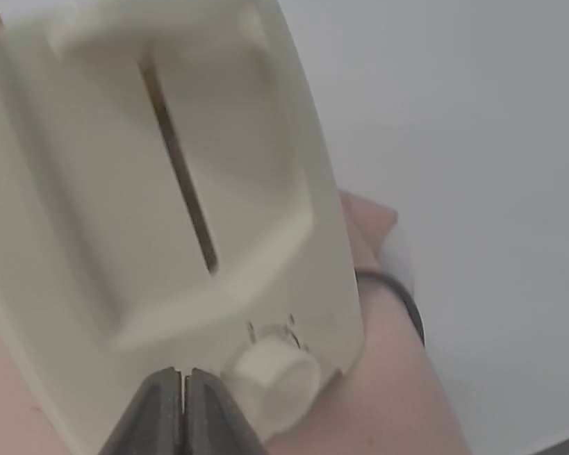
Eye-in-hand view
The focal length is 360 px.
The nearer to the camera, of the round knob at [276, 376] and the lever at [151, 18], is the lever.
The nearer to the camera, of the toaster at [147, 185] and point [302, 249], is the toaster at [147, 185].
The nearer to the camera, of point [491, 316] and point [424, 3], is point [424, 3].
